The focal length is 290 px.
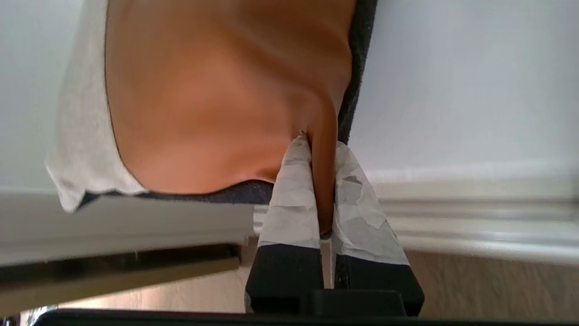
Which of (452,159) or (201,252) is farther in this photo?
(201,252)

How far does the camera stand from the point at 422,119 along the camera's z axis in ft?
2.00

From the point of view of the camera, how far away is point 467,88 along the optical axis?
56.2cm

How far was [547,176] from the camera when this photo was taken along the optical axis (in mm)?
491

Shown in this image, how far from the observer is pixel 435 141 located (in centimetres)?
59.7

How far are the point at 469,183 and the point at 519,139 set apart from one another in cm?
11.3

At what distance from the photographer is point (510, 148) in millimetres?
522

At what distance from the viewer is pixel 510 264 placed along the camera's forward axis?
0.57m

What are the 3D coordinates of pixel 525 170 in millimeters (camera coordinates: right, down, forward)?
(414, 9, 509)

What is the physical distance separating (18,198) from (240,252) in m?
0.66

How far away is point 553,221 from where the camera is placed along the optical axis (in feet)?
1.62

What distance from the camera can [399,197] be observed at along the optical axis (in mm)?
642

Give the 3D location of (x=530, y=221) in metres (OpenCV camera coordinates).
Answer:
(0.427, 0.100, 0.513)

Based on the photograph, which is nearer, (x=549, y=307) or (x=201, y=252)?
(x=549, y=307)

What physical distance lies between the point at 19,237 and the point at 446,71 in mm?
816

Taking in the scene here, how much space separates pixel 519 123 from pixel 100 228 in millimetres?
801

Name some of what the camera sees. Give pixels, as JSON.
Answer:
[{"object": "cushion", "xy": [204, 100]}]
